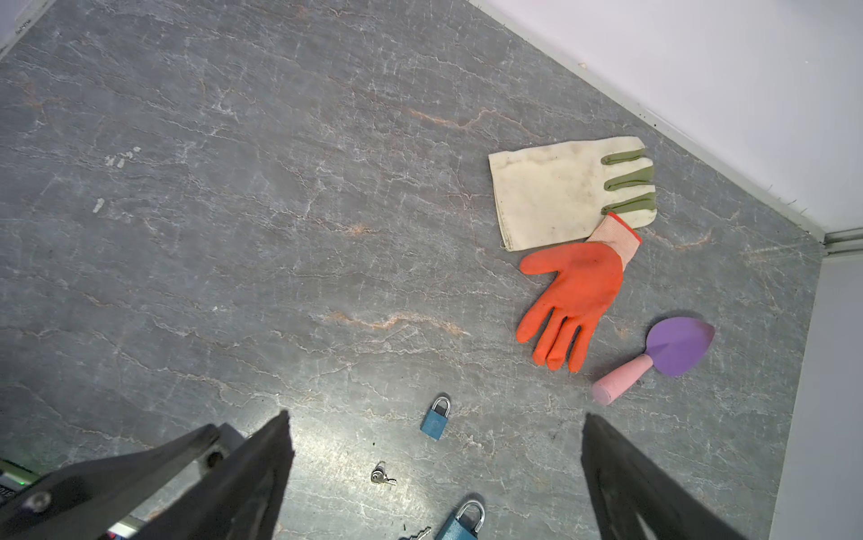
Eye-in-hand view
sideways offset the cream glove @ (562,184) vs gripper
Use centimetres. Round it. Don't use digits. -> right by eighteen centimetres
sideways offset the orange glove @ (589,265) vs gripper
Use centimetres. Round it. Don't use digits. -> right by twenty-one centimetres
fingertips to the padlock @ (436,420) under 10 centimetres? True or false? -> false
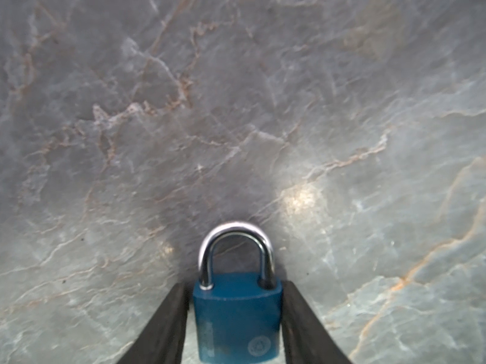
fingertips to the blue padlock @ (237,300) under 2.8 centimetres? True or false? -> true
